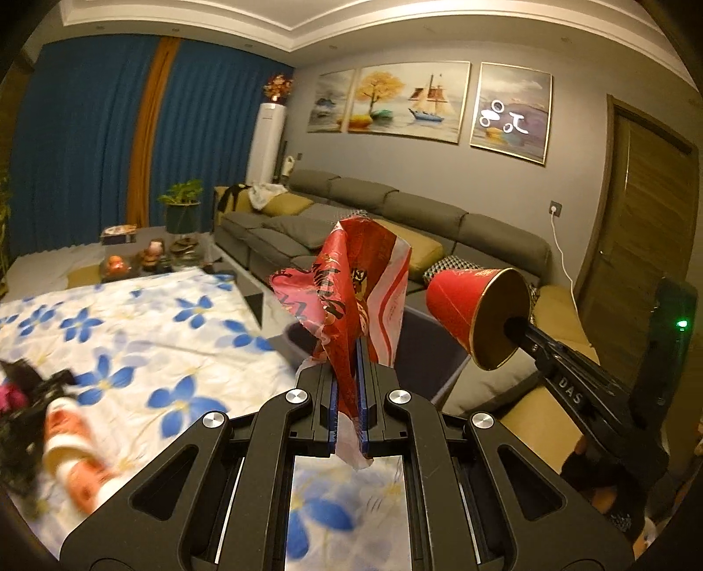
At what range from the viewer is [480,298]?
0.161 meters

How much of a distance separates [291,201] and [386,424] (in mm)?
2517

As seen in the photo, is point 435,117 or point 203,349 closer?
point 203,349

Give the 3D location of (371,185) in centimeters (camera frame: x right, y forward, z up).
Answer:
(20.0, 218.9, 80.7)

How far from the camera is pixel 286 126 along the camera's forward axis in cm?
309.5

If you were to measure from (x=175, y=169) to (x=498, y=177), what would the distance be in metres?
3.216

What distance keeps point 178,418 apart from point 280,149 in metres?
3.617

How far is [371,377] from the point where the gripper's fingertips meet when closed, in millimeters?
41

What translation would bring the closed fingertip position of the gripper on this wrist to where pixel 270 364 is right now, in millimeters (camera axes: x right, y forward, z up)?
(-110, 227, -86)

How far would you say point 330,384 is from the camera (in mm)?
89

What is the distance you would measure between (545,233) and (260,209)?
8.092 ft

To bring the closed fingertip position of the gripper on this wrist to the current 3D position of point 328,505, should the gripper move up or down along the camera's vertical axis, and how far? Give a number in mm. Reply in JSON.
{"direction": "down", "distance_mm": 176}

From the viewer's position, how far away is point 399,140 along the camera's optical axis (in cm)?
208.0

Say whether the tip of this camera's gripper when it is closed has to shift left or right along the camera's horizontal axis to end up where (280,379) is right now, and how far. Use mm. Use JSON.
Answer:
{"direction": "left", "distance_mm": 90}

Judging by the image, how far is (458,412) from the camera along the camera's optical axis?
1.781 feet

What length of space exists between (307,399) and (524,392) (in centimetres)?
60.6

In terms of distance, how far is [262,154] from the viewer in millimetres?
2890

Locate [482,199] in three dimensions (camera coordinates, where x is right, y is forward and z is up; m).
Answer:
(0.969, 1.711, 0.583)

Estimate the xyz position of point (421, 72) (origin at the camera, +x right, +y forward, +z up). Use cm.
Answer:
(64.2, 177.8, 183.2)

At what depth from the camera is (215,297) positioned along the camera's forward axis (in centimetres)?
48.9

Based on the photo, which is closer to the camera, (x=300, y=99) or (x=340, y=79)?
(x=340, y=79)

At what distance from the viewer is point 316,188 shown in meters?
2.536

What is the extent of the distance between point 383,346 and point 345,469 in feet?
0.585

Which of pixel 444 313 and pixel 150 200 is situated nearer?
pixel 444 313

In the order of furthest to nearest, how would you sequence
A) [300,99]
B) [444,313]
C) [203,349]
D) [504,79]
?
[300,99]
[504,79]
[203,349]
[444,313]

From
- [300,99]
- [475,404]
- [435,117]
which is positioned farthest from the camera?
[300,99]

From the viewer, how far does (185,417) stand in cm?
23.2
